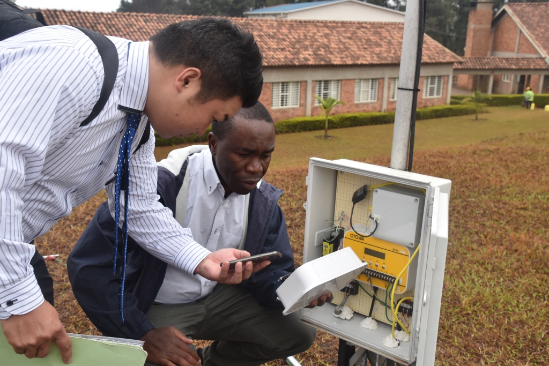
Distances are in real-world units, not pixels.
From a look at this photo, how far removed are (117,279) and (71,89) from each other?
1181 mm

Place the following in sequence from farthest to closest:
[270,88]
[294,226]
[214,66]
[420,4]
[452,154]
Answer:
[270,88]
[452,154]
[294,226]
[420,4]
[214,66]

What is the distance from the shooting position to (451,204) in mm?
5988

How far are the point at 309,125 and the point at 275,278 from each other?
19.6 metres

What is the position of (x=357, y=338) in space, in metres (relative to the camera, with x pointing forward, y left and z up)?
(2.22, -0.37, -0.69)

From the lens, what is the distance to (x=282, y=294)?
205cm

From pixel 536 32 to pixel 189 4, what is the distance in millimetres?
23425

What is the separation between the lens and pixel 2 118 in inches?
51.0

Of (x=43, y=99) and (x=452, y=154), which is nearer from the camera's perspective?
(x=43, y=99)

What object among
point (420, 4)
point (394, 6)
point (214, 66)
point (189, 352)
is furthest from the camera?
point (394, 6)

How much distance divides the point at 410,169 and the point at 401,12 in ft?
125

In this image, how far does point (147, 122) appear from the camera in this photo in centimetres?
198

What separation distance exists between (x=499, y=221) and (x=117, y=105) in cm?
477

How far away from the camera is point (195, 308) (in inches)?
101

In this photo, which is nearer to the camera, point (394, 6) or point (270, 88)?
point (270, 88)

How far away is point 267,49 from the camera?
71.8 feet

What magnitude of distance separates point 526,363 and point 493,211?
2.86 m

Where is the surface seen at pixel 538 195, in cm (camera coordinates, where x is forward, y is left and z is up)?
(621, -326, -15)

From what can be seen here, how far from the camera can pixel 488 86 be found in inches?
1289

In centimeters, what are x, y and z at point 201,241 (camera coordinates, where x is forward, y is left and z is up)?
(260, 38, -31)

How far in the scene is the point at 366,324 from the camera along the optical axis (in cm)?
233

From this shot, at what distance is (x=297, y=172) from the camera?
22.9 feet

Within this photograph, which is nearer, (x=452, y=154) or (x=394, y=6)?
(x=452, y=154)
